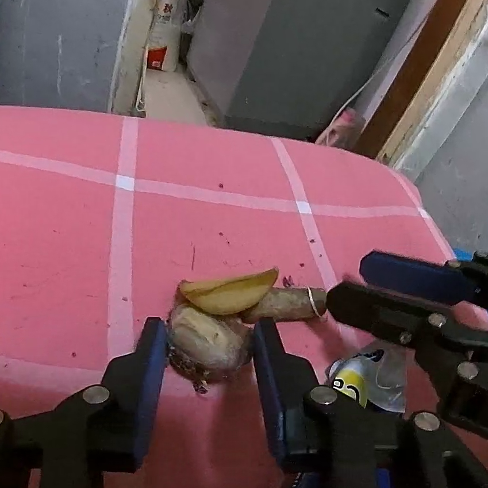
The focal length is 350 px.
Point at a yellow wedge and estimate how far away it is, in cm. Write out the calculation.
Position in the image: (227, 294)
Endpoints: (186, 301), (270, 289)
Span in the image = √((270 − 186)² + (301 − 289)²) = 85 px
Actual span ≈ 3.3 cm
Distance = focal length × actual span ÷ span in the image = 350 × 3.3 ÷ 85 = 13.6 cm
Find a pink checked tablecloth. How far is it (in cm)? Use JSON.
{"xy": [3, 224], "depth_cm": 13.4}
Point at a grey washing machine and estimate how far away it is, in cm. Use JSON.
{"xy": [296, 17], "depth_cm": 84.4}
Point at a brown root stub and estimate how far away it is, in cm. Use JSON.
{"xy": [285, 302], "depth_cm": 14.6}
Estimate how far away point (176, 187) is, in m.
0.187
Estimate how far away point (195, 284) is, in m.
0.132
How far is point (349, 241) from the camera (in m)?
0.199
